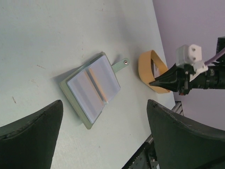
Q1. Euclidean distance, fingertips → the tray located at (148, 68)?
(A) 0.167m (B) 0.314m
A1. (B)

